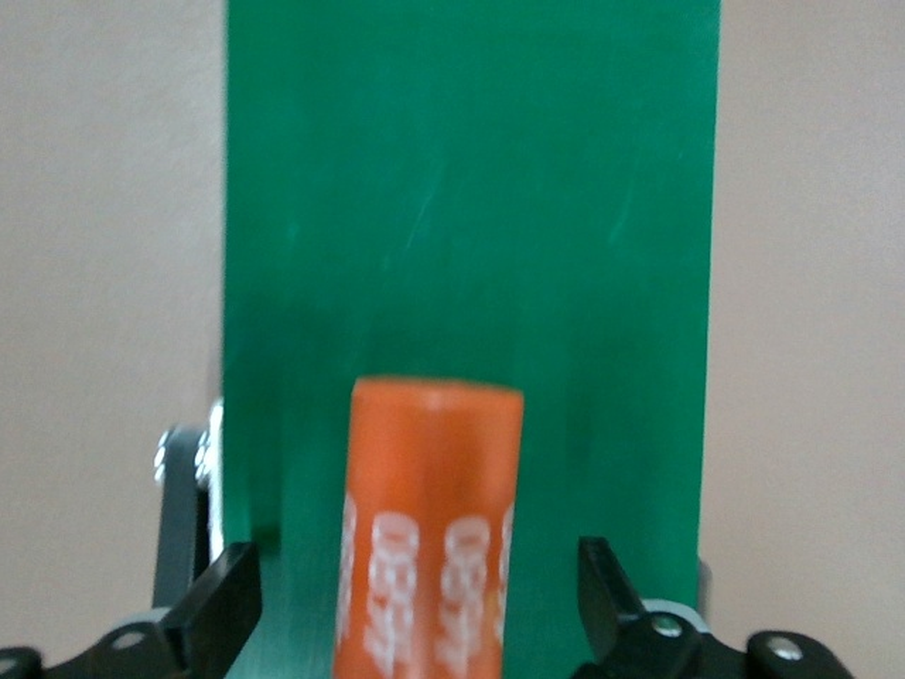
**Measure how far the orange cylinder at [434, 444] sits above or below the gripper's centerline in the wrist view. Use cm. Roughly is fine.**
Shift 4 centimetres up to line up.

